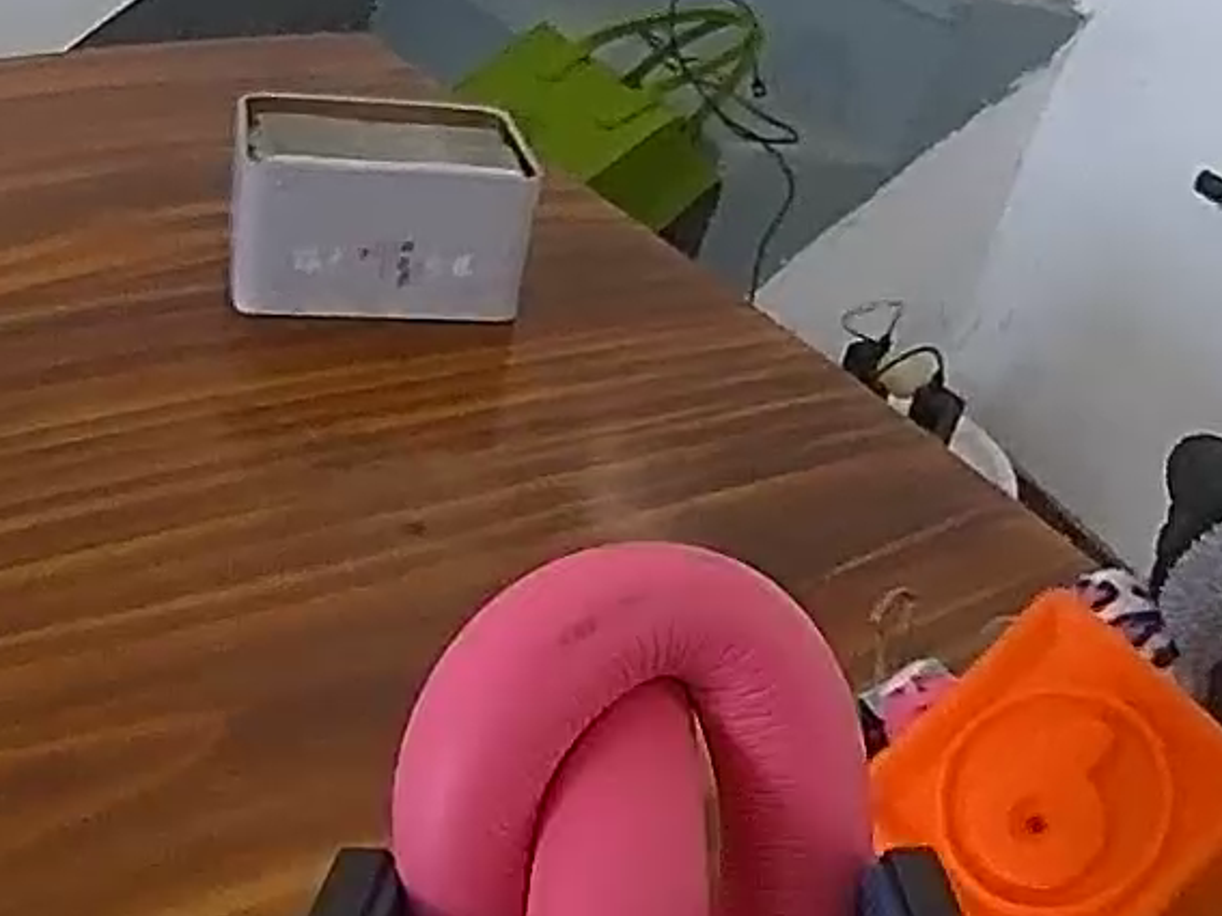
Sweeping your eyes right to left across the picture, which one do you see second, the pink knotted foam tube or the orange block at (x=1072, y=813)?
the pink knotted foam tube
If the pink knotted foam tube got shoved away from the orange block at (x=1072, y=813), would it move to the right from the camera's view?
no
One statement says the white tin box at (x=382, y=240) is right of the image centre; another says it is left. Which should be rejected, the second or the first?
the first
For someone being photographed and looking back at this camera, is the white tin box at (x=382, y=240) on their left or right?
right
